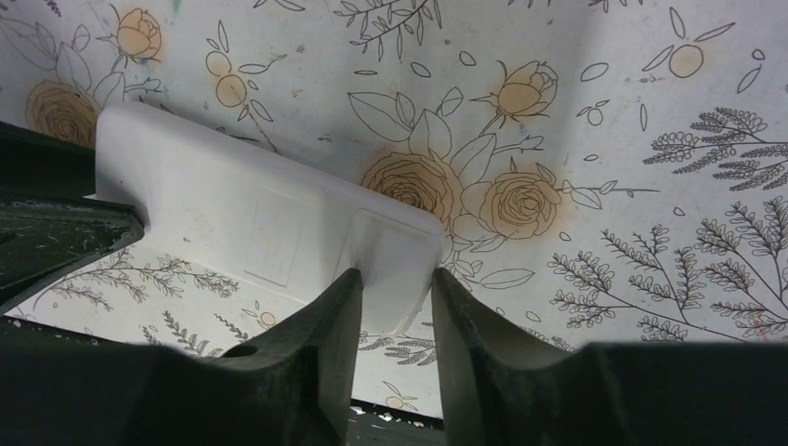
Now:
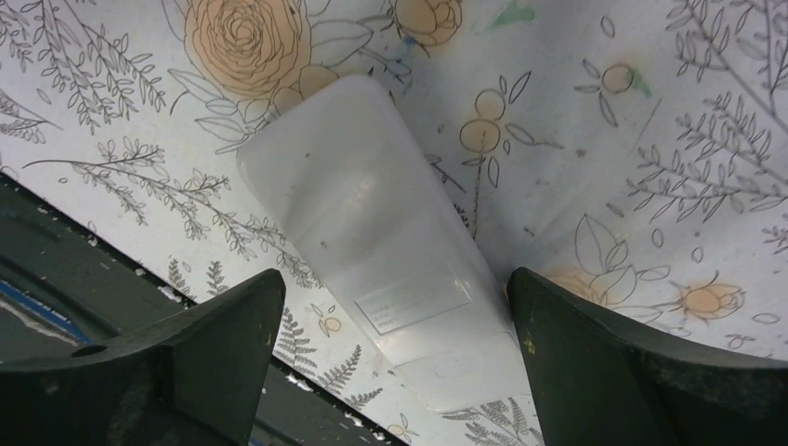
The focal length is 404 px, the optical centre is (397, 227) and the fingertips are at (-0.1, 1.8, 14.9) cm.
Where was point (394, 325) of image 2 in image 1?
[286, 269]
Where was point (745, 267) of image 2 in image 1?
[518, 37]
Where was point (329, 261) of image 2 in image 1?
[199, 250]
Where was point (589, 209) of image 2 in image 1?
[347, 87]
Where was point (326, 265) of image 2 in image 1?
[201, 254]
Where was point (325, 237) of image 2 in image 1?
[182, 233]
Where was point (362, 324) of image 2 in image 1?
[267, 288]
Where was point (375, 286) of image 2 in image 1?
[243, 247]
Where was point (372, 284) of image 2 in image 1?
[239, 247]
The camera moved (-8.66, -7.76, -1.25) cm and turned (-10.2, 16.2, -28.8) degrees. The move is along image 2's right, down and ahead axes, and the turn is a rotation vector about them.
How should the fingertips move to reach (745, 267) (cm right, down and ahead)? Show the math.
Match in image 1: (518, 37)
Lens distortion: small
Corrected for the turn = (518, 37) rotated by (10.2, -16.2, 28.8) degrees = (504, 20)
Parallax in y = 20 − 267 = -247 px
Pixels from centre = 20 − 227 = -207 px
Depth = (focal length × move down − pixels from centre × move ahead) ÷ parallax = (404 × (-7.76) − (-207) × (-1.25)) ÷ (-247) = (-3135.04 − 258.75) ÷ (-247) = -3393.79 ÷ (-247) = 13.7 cm
Right of the camera ≈ 12.0 cm
Down from the camera ≈ 1.4 cm
Offset = (right, down, depth) − fingertips = (12.0, 1.4, 13.7) − (-0.1, 1.8, 14.9) = (12.1, -0.4, -1.2) cm
Between the fingers? no
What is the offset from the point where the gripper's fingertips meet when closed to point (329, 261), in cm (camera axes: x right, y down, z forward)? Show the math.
Match in image 1: (199, 250)
Lens distortion: small
Corrected for the turn = (199, 250) rotated by (10.2, -16.2, 28.8) degrees = (63, 21)
Parallax in x = 63 − 329 = -266 px
Pixels from centre = 63 − 397 = -334 px
Depth = (focal length × move right − pixels from centre × move ahead) ÷ parallax = (404 × (-8.66) − (-334) × (-1.25)) ÷ (-266) = (-3498.64 − 417.5) ÷ (-266) = -3916.14 ÷ (-266) = 14.7 cm
Right of the camera = (x − centre x) × depth ÷ focal length = (329 − 397) × 14.7 ÷ 404 = -2.5 cm
Down from the camera = (y − centre y) × depth ÷ focal length = (261 − 227) × 14.7 ÷ 404 = 1.2 cm
Offset = (right, down, depth) − fingertips = (-2.5, 1.2, 14.7) − (-0.1, 1.8, 14.9) = (-2.4, -0.6, -0.2) cm
Between the fingers? maybe
